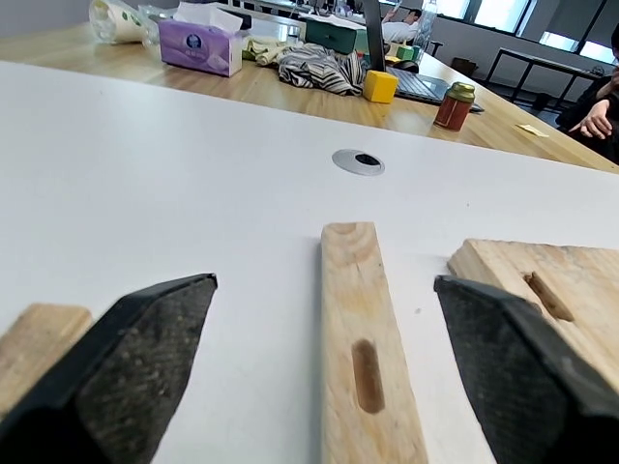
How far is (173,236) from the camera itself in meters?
0.191

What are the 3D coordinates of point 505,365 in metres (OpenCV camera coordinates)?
(0.040, 0.024, 0.064)

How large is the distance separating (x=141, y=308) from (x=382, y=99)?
0.634 metres

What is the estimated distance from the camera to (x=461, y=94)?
50.1 centimetres

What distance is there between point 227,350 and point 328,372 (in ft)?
0.167

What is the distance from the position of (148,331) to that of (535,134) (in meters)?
0.772

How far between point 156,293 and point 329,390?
0.079 metres

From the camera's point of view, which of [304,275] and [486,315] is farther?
[304,275]

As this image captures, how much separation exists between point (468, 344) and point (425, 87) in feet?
2.688

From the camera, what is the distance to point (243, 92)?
0.491m

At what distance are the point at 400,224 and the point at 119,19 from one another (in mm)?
683

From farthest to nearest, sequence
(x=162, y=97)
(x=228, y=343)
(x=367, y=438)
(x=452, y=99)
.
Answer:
1. (x=452, y=99)
2. (x=162, y=97)
3. (x=228, y=343)
4. (x=367, y=438)

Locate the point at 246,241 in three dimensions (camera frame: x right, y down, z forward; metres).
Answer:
(-0.050, -0.009, 0.200)

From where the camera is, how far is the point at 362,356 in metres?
0.131

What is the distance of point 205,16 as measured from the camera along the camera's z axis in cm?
53.0

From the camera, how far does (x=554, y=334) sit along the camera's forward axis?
0.193ft

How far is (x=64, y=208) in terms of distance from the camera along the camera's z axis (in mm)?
194

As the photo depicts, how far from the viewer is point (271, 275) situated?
7.16 inches

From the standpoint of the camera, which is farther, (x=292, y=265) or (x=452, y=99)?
(x=452, y=99)

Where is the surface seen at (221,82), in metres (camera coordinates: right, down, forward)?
(-0.169, -0.297, 0.505)

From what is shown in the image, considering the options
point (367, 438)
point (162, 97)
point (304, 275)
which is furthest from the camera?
point (162, 97)

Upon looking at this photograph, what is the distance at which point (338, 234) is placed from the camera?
19.5 cm
